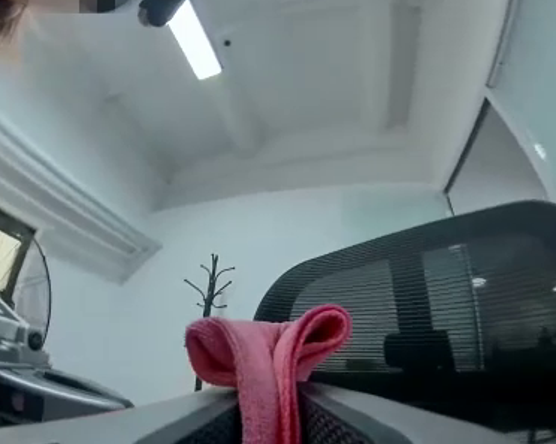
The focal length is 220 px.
i need the depth for the point at 96,175
(in cm) Leave out the unit. 205
Looking at this photo, what's the depth of the point at 380,121 (cm)? Leave out the unit. 235
Can you tell how far the point at 106,380 is from the camera (cm)? Leave out the unit. 162
Give me the depth of the point at 148,160. (in cm) Leave out the unit. 275
What is the distance between the camera and the point at 346,150 (cm)? Leave out the unit. 244
how far away is the point at 289,266 from the camera in this shot
(in cm) Leave out the unit. 172
Taking depth into account, what's the distance between the point at 380,121 and the point at 289,266 (cm)? Leave out the unit. 188
